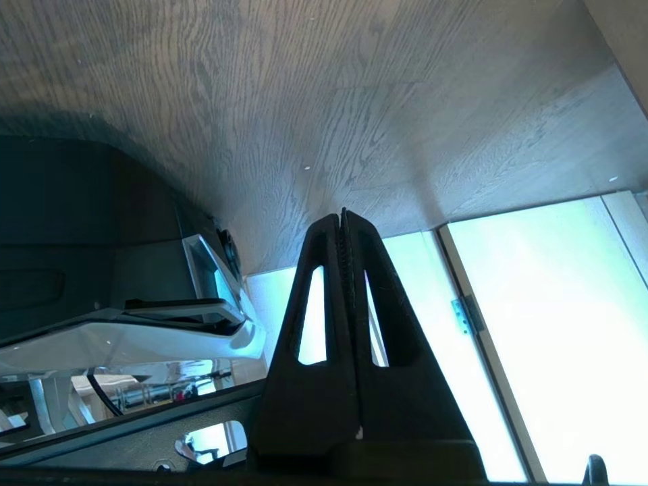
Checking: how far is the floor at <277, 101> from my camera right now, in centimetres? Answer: around 47.3 centimetres
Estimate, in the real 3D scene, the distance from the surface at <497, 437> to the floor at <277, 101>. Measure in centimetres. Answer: around 118.8 centimetres
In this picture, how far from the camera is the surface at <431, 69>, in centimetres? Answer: around 50.5 centimetres
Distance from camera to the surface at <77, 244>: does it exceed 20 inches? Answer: no
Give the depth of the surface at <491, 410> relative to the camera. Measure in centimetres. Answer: around 126.7 centimetres
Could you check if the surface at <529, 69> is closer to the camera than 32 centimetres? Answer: no
